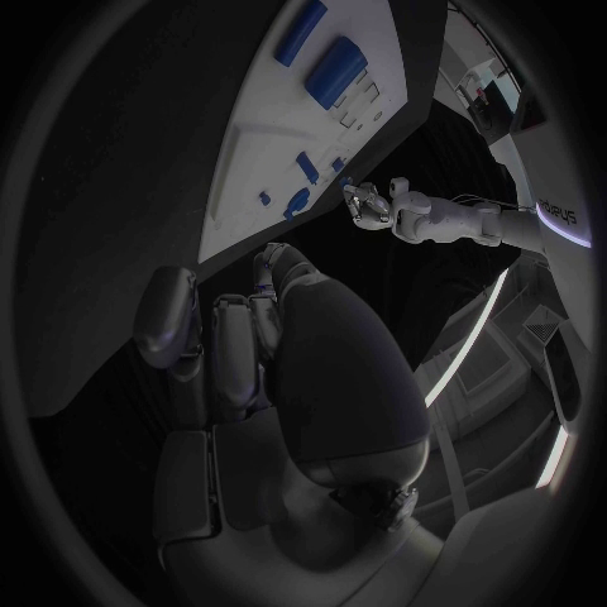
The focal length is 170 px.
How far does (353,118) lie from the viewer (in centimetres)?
17.9

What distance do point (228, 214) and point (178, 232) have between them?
0.069 m

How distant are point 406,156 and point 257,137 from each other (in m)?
1.226

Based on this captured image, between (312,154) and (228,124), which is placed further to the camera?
(312,154)

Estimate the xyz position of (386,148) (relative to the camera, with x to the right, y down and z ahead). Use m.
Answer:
(0.315, -0.450, 0.468)

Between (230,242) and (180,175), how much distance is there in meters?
0.188

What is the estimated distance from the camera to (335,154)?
284 millimetres

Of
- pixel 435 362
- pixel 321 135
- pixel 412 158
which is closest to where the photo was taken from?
pixel 321 135

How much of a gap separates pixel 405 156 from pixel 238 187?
1.222 metres

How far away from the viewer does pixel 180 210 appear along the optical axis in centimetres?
15.6

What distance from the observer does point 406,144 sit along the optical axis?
82.7cm

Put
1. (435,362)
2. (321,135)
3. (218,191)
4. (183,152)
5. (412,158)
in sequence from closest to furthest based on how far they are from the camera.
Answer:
(183,152) < (218,191) < (321,135) < (412,158) < (435,362)

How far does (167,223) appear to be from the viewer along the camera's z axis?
15.3cm

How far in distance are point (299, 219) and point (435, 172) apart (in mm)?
1116

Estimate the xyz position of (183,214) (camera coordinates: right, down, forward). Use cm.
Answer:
(-13.8, -8.6, 16.5)

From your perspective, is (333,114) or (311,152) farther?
(311,152)

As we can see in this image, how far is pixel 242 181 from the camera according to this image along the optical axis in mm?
172

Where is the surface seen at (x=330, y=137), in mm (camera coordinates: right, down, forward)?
(51, -215, 221)

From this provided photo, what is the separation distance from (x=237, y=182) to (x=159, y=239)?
110mm

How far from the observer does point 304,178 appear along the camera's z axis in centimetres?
30.9

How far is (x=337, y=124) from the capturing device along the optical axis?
0.654 ft

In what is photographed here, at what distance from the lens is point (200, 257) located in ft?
0.857
